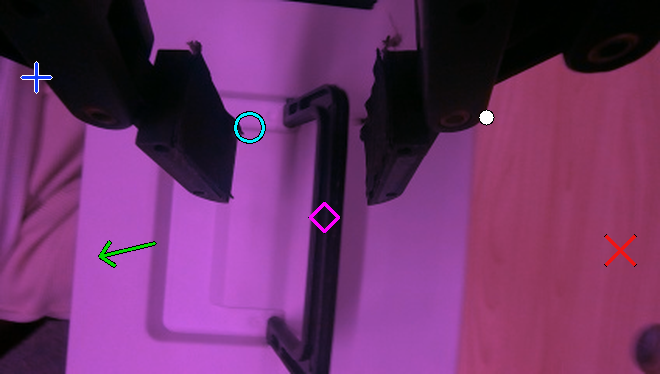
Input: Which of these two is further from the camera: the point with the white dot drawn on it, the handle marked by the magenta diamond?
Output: the point with the white dot drawn on it
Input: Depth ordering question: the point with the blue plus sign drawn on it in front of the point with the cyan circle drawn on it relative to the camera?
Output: no
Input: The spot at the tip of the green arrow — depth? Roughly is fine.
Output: 14 cm
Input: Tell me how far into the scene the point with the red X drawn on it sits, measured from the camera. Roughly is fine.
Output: 31 cm
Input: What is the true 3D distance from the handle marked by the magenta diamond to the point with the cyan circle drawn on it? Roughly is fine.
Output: 6 cm
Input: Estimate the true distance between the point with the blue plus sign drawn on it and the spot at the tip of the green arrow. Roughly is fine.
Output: 25 cm
